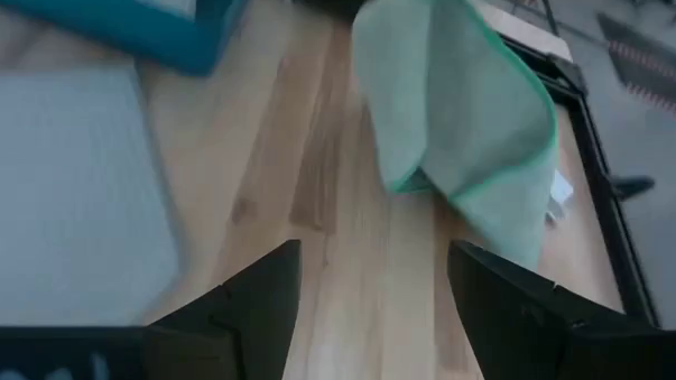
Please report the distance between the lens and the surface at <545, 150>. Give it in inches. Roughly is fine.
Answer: roughly 9 inches
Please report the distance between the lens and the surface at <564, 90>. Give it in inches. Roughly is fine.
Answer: roughly 20 inches
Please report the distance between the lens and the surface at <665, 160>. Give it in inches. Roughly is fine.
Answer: roughly 92 inches
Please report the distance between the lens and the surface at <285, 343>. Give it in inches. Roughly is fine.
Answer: roughly 3 inches
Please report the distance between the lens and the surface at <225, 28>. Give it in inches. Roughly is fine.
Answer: roughly 11 inches
